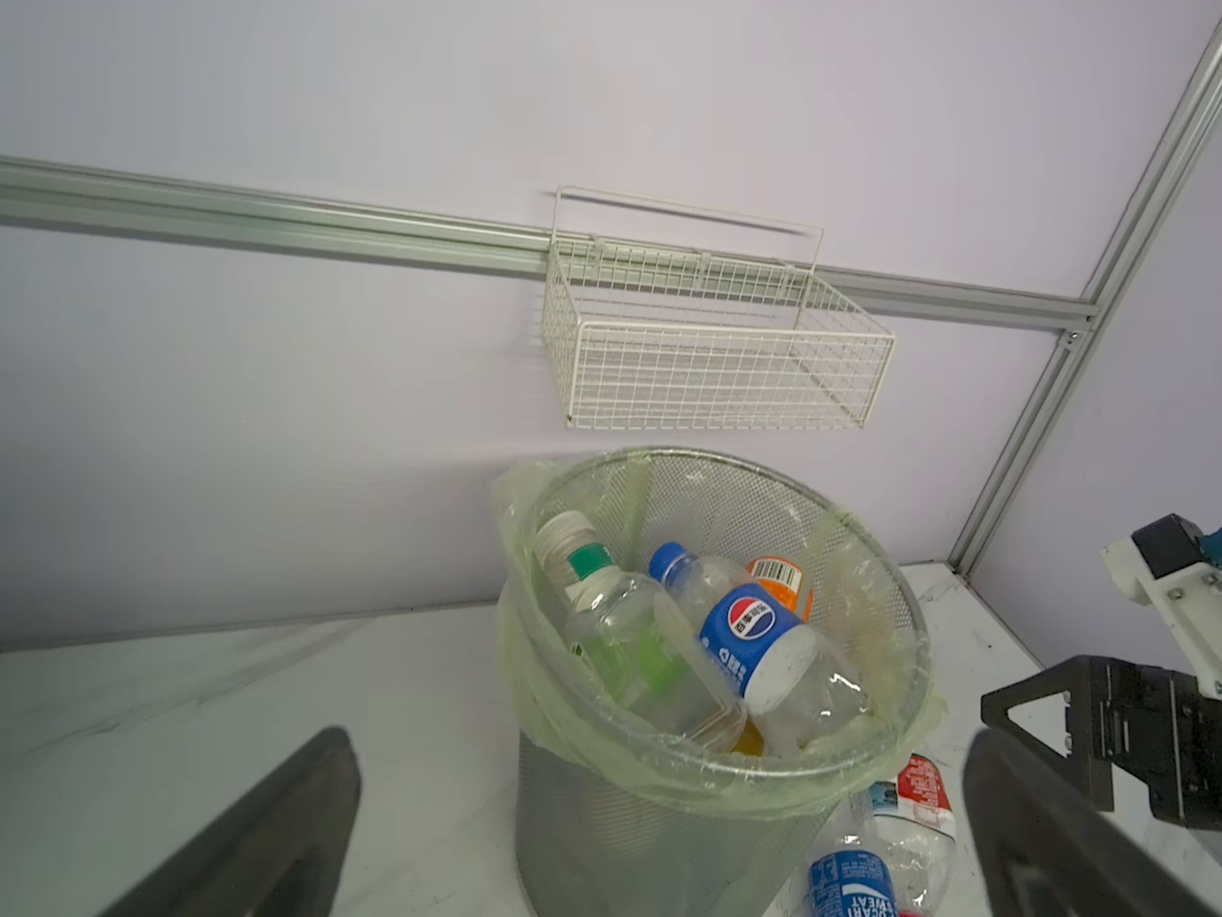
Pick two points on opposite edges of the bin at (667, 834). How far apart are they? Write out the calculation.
Physical size ≈ 23.5 cm
Opposite edges: (518, 719), (932, 686)
Apparent size = √((932 - 518)² + (719 - 686)²) = 415 px
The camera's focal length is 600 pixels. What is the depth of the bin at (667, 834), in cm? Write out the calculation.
Distance from the camera = focal length × physical size / apparent size = 600 × 23.5 / 415 = 34.0 cm
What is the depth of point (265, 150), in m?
0.44
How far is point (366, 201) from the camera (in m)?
0.47
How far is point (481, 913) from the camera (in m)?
0.45
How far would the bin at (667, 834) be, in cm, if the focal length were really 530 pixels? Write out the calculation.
Distance from the camera = focal length × physical size / apparent size = 530 × 23.5 / 415 = 30.0 cm
